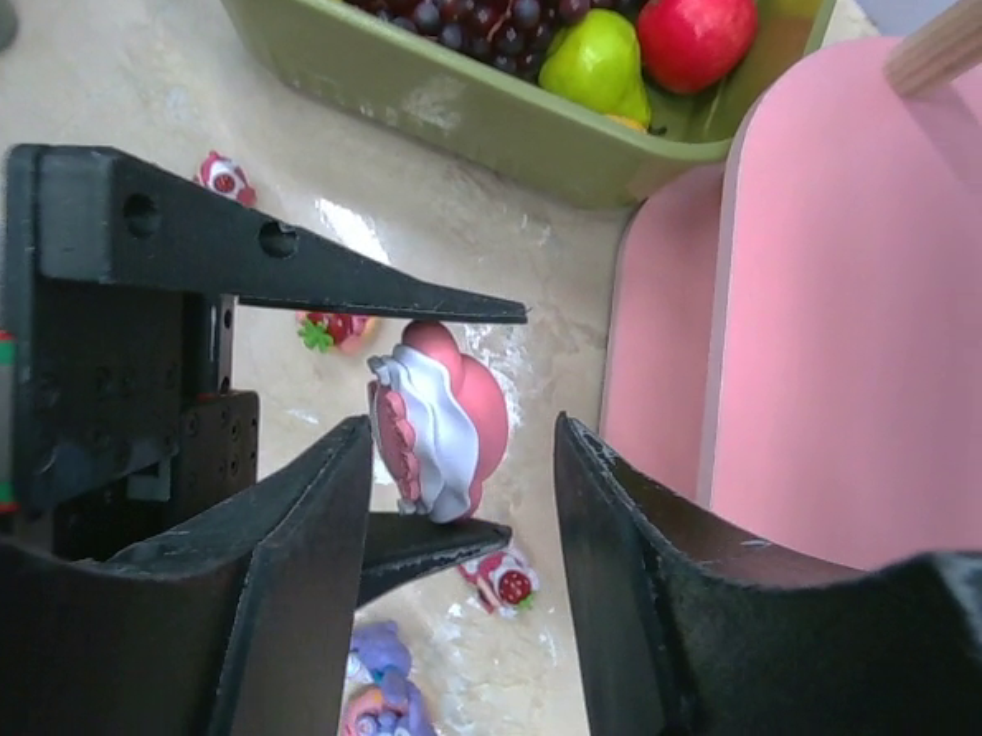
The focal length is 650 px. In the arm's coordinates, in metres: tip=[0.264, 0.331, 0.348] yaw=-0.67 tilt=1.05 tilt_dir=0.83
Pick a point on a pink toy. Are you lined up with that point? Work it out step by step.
Pink toy: at (438, 405)
Spot straight below the gripper: (452, 431)
Gap right in the picture ≈ -0.003 m
Gap up in the picture ≈ 0.008 m
Picture right, in the arm's axes = (cos(yaw), sin(yaw)) = (cos(-0.67), sin(-0.67)) = (0.784, -0.621)
Picture up, in the arm's axes = (-sin(yaw), cos(yaw)) = (0.621, 0.784)
Move = gap right * picture right + gap up * picture up = -0.003 * (0.784, -0.621) + 0.008 * (0.621, 0.784) = (0.003, 0.008) m
Goal = tip + move = (0.264, 0.331) + (0.003, 0.008) = (0.267, 0.339) m
Length of the move = sqrt(0.003^2 + 0.008^2) = 0.009 m
Lined up (within 0.02 m)? 0.009 < 0.02, so yes
